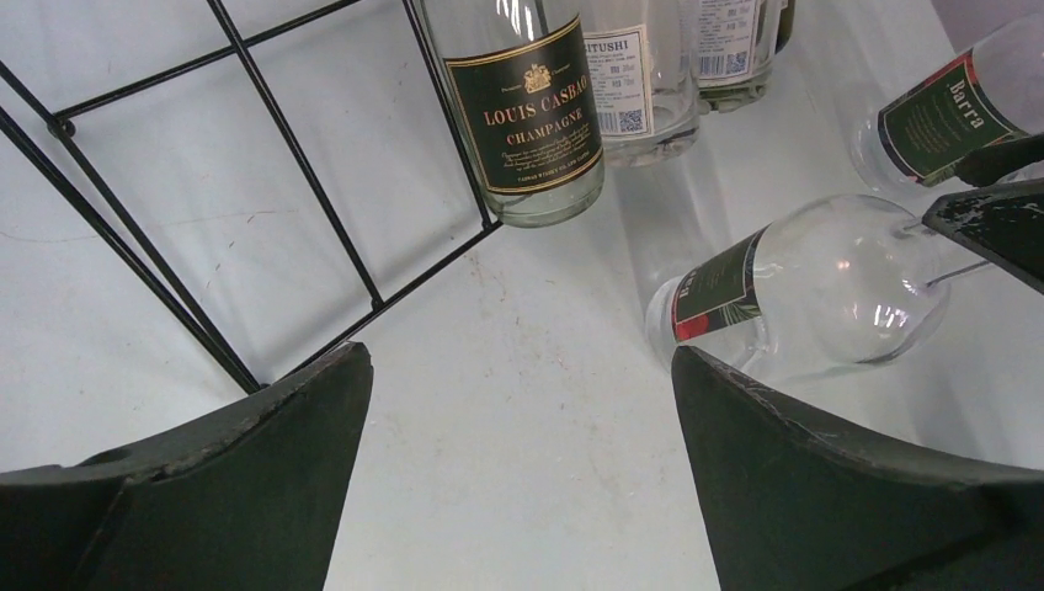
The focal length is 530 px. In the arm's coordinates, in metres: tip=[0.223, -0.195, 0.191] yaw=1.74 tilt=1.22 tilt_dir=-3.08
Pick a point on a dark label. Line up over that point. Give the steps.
Dark label: at (523, 92)
Spot straight below the gripper: (429, 419)
Error right in the picture ≈ 0.024 m
Error up in the picture ≈ 0.153 m
Picture right, in the arm's axes = (cos(yaw), sin(yaw)) = (cos(1.74), sin(1.74)) = (-0.168, 0.986)
Picture up, in the arm's axes = (-sin(yaw), cos(yaw)) = (-0.986, -0.168)
Move = error right * picture right + error up * picture up = 0.024 * (-0.168, 0.986) + 0.153 * (-0.986, -0.168) = (-0.155, -0.002) m
Target = tip + move = (0.223, -0.195) + (-0.155, -0.002) = (0.068, -0.197) m
Distance to move = sqrt((-0.155)^2 + (-0.002)^2) = 0.155 m
Already lined up (within 0.02 m)? 0.155 >= 0.02, so no
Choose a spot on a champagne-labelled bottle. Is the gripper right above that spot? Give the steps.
Champagne-labelled bottle: at (509, 49)
Spot straight below the gripper: (429, 419)
Error right in the picture ≈ 0.012 m
Error up in the picture ≈ 0.164 m
Picture right, in the arm's axes = (cos(yaw), sin(yaw)) = (cos(1.74), sin(1.74)) = (-0.168, 0.986)
Picture up, in the arm's axes = (-sin(yaw), cos(yaw)) = (-0.986, -0.168)
Move = error right * picture right + error up * picture up = 0.012 * (-0.168, 0.986) + 0.164 * (-0.986, -0.168) = (-0.164, -0.016) m
Target = tip + move = (0.223, -0.195) + (-0.164, -0.016) = (0.059, -0.211) m
Distance to move = sqrt((-0.164)^2 + (-0.016)^2) = 0.165 m
Lined up (within 0.02 m)? 0.165 >= 0.02, so no
